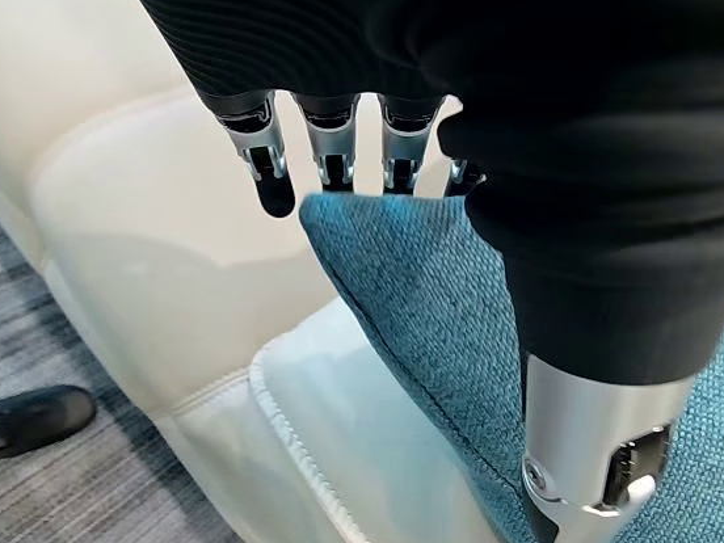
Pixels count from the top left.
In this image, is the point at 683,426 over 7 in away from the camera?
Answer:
nope
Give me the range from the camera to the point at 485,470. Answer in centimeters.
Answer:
12.6 cm
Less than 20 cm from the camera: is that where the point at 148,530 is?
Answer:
nope
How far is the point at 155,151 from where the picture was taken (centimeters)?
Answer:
25.1 cm
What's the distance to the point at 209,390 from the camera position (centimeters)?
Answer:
25.3 cm
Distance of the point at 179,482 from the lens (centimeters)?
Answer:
53.9 cm
